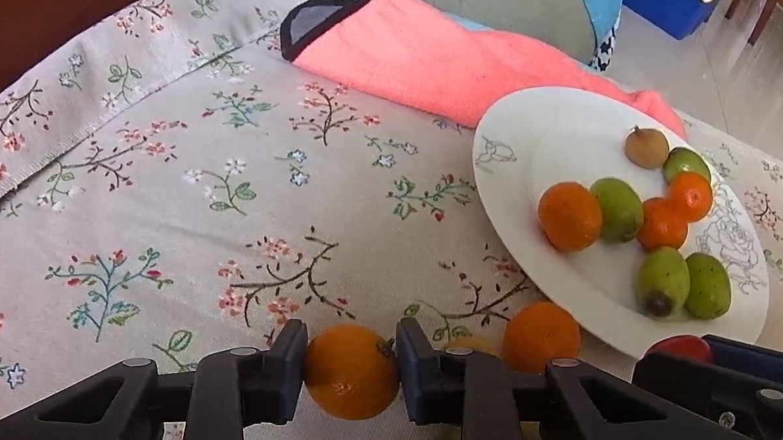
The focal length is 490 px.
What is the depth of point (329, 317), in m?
0.190
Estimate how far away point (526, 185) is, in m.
0.242
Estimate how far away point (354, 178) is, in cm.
24.2
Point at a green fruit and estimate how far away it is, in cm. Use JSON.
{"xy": [619, 201], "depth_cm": 21.9}
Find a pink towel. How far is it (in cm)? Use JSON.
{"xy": [386, 44], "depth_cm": 29.1}
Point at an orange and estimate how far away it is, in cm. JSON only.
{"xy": [349, 364], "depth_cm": 12.9}
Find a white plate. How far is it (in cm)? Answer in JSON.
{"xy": [539, 140], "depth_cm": 27.2}
